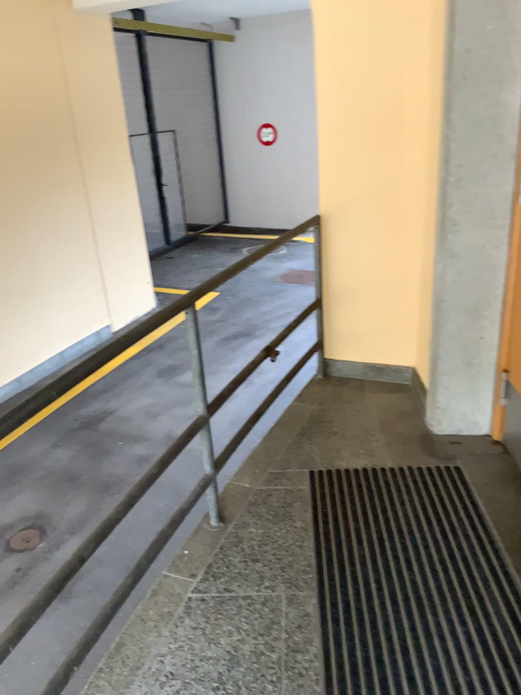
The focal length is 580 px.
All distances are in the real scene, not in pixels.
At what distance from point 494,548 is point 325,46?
230 centimetres

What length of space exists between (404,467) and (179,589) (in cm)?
109

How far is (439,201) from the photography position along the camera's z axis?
239 centimetres

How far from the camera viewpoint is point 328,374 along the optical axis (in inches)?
132

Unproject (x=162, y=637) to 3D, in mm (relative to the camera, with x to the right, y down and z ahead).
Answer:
(-297, 916, 1771)

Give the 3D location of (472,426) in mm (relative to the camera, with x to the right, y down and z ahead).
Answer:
(976, 396, 2641)

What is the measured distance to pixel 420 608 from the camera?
1795 mm

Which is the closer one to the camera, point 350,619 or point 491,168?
point 350,619

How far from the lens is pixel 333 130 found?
286 centimetres

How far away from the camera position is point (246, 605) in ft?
6.06

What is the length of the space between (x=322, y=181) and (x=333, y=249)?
14.1 inches

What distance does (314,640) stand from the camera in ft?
5.63

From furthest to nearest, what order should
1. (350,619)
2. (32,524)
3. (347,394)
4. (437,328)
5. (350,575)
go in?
(32,524) > (347,394) > (437,328) > (350,575) > (350,619)

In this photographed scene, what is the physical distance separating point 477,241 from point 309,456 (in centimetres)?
117

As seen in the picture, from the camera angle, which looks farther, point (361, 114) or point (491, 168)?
point (361, 114)

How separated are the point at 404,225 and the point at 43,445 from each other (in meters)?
3.26

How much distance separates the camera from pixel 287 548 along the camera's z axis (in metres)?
2.08

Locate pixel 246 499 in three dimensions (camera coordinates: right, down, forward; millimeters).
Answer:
(-51, 654, 2361)

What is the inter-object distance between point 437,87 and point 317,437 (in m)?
1.70

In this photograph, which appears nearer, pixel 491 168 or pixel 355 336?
pixel 491 168

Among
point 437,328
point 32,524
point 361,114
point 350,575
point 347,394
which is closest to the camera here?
point 350,575

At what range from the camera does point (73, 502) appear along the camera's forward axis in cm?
383

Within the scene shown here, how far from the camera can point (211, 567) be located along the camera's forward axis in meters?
2.02
